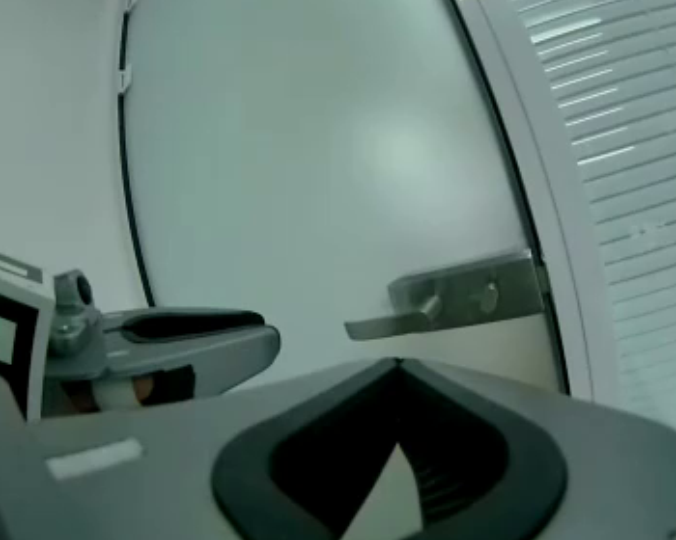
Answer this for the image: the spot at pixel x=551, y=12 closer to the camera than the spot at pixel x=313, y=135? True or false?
True

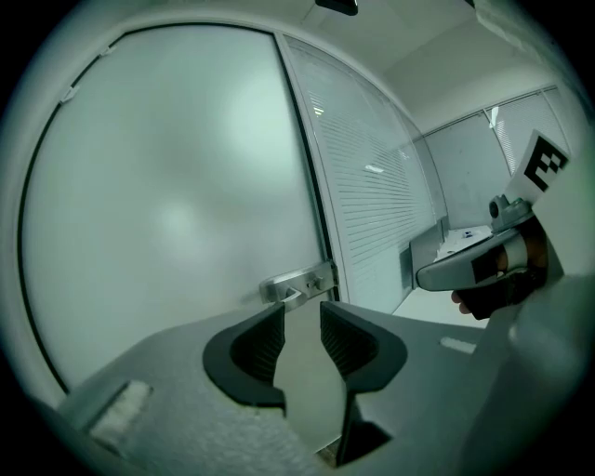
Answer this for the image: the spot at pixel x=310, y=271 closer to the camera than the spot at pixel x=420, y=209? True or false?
True

